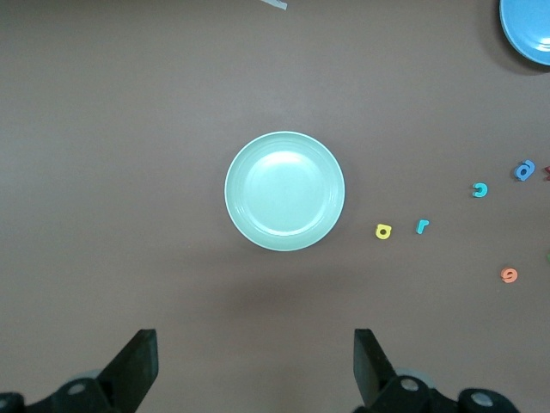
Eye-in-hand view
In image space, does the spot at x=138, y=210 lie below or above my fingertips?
above
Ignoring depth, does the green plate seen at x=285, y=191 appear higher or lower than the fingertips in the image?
higher
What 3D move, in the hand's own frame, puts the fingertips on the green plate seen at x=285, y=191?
right by 2.3 cm, up by 5.9 cm, forward by 40.7 cm
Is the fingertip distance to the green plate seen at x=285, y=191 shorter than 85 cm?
yes
